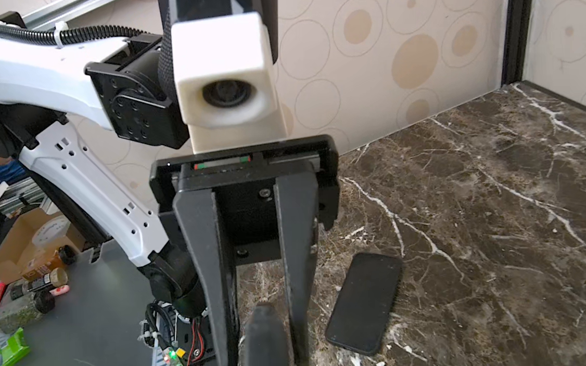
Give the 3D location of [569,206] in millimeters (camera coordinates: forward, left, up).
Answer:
(531, -396, -35)

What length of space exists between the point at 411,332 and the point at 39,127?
0.509m

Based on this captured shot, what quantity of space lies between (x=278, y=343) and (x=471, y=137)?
28.89 inches

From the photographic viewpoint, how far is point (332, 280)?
21.27 inches

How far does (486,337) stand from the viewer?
0.419 m

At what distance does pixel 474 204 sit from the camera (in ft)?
1.911

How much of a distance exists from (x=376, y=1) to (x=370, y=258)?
1.544 ft

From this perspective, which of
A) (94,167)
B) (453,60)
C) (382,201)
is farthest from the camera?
(453,60)

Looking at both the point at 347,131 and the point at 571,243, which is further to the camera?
the point at 347,131

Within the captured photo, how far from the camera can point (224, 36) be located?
0.107 metres

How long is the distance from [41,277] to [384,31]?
2.823 feet

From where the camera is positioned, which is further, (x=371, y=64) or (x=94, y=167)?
(x=371, y=64)

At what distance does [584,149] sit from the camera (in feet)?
1.993

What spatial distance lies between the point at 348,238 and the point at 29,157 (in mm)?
464

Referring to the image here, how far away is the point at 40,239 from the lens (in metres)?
0.803

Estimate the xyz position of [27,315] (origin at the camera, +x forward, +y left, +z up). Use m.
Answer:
(0.639, 0.528, -0.247)

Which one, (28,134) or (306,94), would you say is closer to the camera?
(28,134)

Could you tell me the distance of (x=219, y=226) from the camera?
166 millimetres

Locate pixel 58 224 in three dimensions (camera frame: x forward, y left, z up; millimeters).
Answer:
(829, 587, -99)

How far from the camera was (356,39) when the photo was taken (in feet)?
2.443

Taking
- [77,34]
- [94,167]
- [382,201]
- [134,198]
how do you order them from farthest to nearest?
[382,201]
[134,198]
[94,167]
[77,34]

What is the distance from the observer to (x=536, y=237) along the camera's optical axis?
1.660ft

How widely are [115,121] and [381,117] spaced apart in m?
0.666
